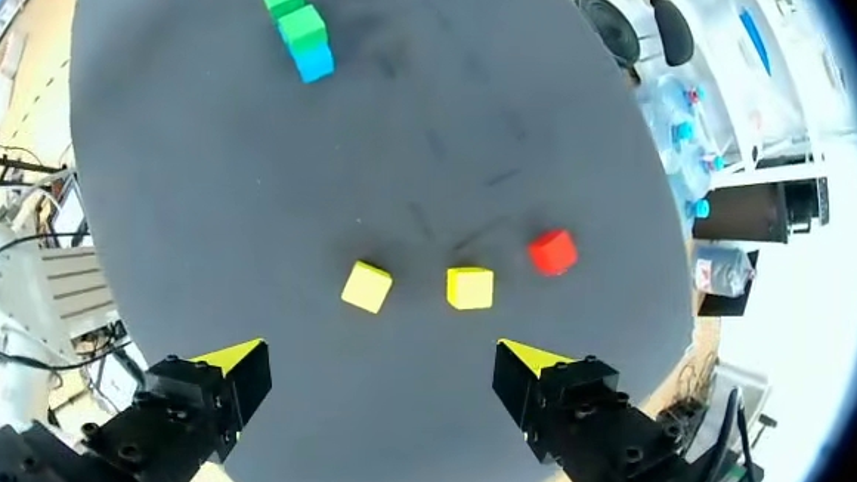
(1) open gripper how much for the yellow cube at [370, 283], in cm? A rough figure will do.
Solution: 3 cm
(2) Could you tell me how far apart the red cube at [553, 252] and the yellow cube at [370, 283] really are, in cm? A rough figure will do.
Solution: 16 cm
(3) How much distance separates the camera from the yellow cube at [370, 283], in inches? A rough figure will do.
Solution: 9 in
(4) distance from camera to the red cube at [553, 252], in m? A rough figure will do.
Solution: 0.25 m
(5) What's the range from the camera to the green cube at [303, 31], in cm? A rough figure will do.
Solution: 20 cm
